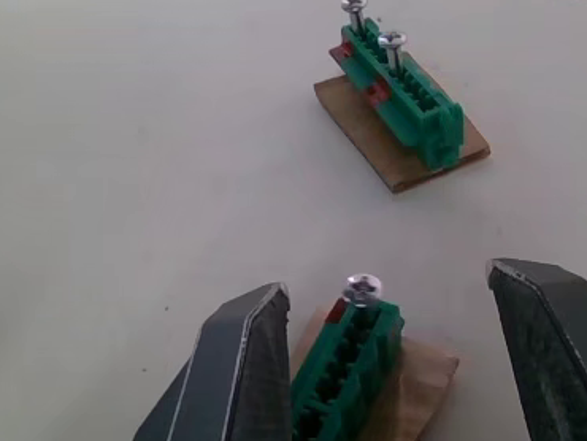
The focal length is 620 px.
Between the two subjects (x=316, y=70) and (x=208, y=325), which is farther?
(x=316, y=70)

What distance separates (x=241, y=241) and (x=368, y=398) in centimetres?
5.1

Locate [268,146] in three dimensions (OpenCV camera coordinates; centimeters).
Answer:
(-0.6, -1.8, 15.5)

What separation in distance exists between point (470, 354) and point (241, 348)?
5.0 centimetres

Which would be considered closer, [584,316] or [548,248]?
[584,316]

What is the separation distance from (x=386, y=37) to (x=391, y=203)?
36mm

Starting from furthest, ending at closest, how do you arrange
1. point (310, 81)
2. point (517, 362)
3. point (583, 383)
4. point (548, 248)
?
point (310, 81) → point (548, 248) → point (517, 362) → point (583, 383)

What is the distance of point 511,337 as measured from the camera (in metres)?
0.09

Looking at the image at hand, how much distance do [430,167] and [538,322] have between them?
6.5 centimetres

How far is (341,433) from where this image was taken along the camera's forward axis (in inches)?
3.64

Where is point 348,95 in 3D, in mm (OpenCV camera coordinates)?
(14, -32, 161)

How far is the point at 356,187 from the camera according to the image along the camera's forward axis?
141 mm

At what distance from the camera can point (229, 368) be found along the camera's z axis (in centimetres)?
7.2

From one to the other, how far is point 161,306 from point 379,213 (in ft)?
0.16

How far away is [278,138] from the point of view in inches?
6.16

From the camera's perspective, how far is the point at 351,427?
9.5 cm

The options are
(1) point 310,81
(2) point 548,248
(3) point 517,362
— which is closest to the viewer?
(3) point 517,362

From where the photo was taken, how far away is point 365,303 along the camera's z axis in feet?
0.32

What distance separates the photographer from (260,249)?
0.441 feet

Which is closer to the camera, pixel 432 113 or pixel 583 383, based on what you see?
pixel 583 383

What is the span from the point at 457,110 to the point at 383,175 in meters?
0.02

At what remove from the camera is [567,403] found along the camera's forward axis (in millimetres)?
67

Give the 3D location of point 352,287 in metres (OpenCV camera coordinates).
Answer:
(0.010, 0.011, 0.102)
